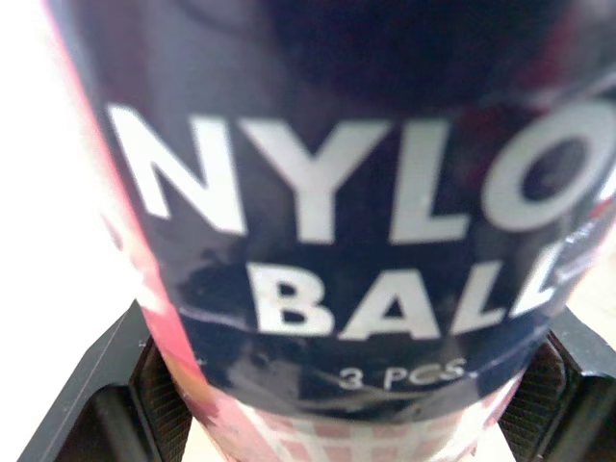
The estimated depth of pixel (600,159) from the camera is 4 cm.
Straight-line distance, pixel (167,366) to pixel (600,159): 7 cm.
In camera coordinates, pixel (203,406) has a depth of 6 cm.
